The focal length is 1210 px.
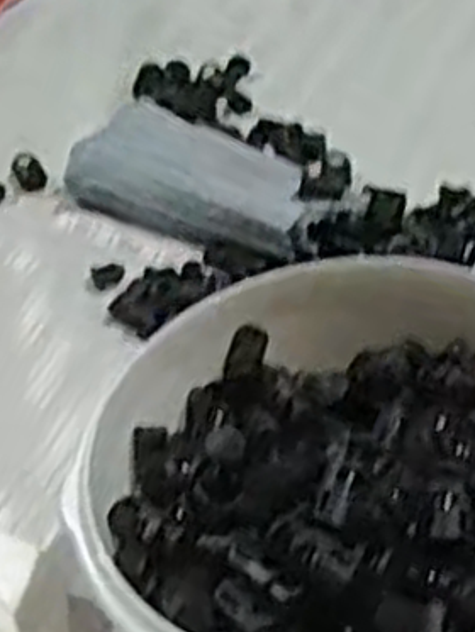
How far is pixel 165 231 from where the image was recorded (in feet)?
1.77

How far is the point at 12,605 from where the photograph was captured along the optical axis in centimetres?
37.2

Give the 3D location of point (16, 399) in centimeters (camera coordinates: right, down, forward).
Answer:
(-8.6, 3.3, 47.6)

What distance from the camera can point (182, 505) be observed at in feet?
1.12

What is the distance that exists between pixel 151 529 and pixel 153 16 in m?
0.41

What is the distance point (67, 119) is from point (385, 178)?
17.0 cm

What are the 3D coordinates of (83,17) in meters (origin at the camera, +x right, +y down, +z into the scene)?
(-0.085, -0.165, 0.694)

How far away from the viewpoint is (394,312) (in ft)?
1.29

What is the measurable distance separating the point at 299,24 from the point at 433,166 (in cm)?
16.1

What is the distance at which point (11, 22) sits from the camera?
70.5cm

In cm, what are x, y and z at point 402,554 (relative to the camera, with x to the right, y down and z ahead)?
(4.4, 6.3, 31.2)

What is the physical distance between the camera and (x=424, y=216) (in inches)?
20.37

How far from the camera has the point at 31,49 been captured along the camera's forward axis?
2.202 feet

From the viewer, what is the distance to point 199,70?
634mm

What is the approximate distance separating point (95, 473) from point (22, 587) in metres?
0.05

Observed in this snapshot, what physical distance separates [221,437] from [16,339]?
0.19 metres

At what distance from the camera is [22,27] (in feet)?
2.28
